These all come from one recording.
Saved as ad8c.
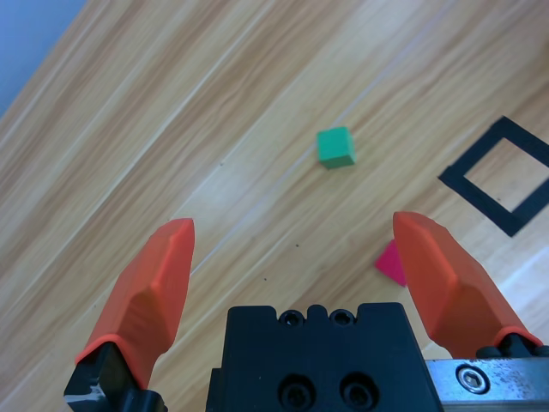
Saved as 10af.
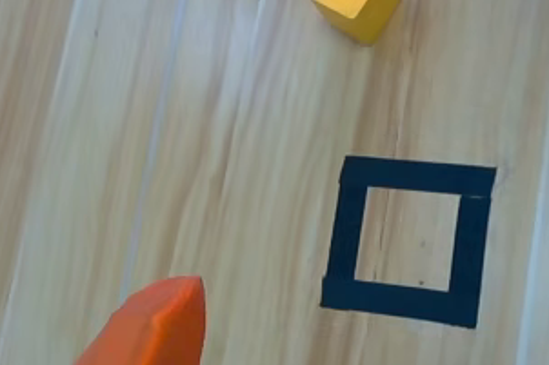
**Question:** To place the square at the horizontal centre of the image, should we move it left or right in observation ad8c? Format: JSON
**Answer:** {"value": "left"}

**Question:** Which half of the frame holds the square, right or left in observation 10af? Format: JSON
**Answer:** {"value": "right"}

